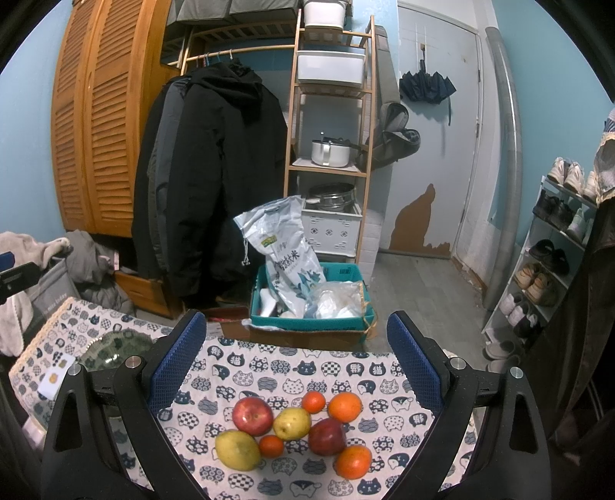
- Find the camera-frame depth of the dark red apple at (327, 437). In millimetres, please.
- The dark red apple at (327, 437) is at a depth of 282 mm.
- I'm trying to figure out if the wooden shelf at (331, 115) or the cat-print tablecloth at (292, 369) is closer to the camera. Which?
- For the wooden shelf at (331, 115) versus the cat-print tablecloth at (292, 369), closer to the camera is the cat-print tablecloth.
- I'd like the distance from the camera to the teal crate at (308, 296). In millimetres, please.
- The distance between the lens and the teal crate at (308, 296) is 690 mm.
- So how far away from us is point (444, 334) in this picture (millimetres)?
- From the viewpoint of this photo, point (444, 334) is 999 mm away.
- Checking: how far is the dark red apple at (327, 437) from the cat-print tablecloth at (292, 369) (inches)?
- Between the dark red apple at (327, 437) and the cat-print tablecloth at (292, 369), the distance is 7.2 in.
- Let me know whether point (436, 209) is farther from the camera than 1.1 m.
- Yes.
